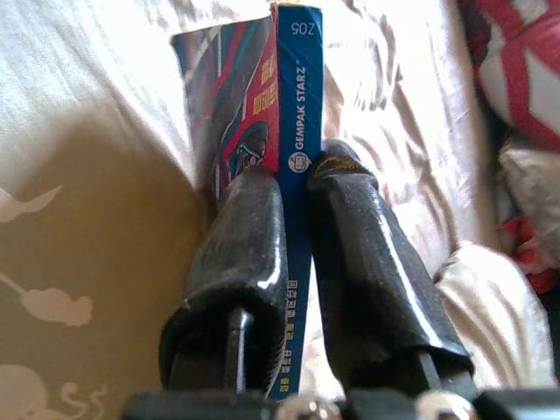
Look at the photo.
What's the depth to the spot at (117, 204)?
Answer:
Approx. 179mm
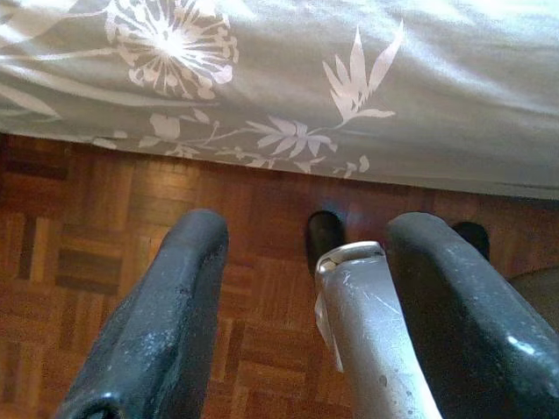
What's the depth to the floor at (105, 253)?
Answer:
Approx. 701mm
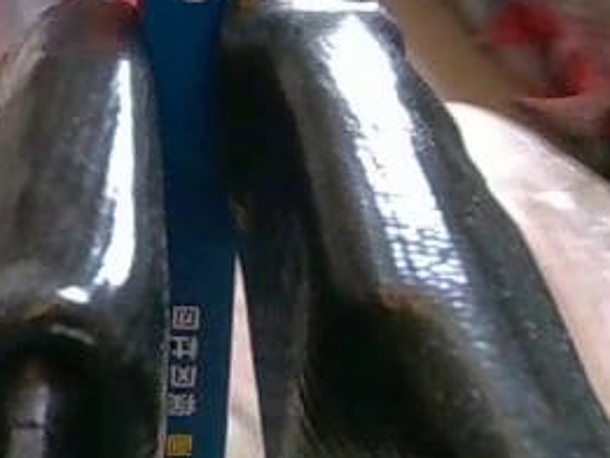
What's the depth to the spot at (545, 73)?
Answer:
Approx. 926mm
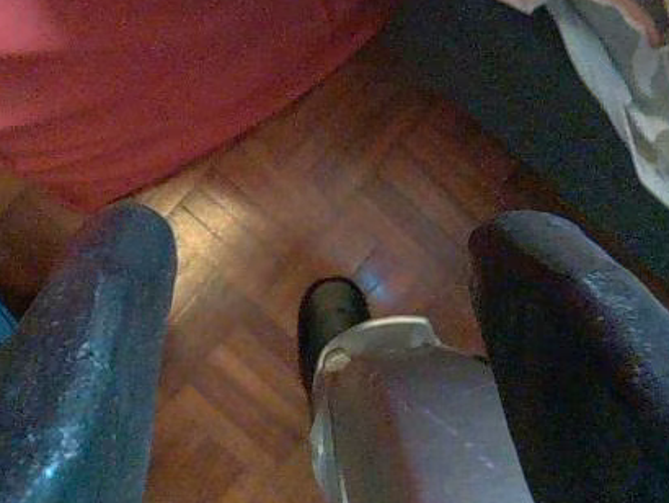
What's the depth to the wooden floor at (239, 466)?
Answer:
Approx. 645mm
